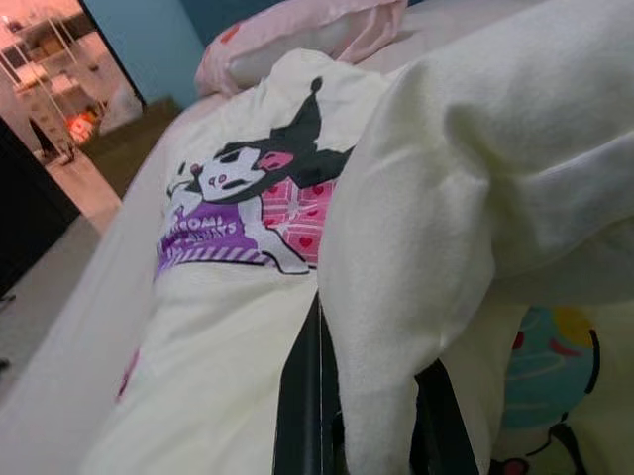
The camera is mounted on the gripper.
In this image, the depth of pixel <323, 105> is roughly 44.1 cm.
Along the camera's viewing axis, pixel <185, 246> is 29.0 cm out.
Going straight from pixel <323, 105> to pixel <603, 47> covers 38.7 cm.
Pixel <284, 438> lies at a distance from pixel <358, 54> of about 91.0 cm.
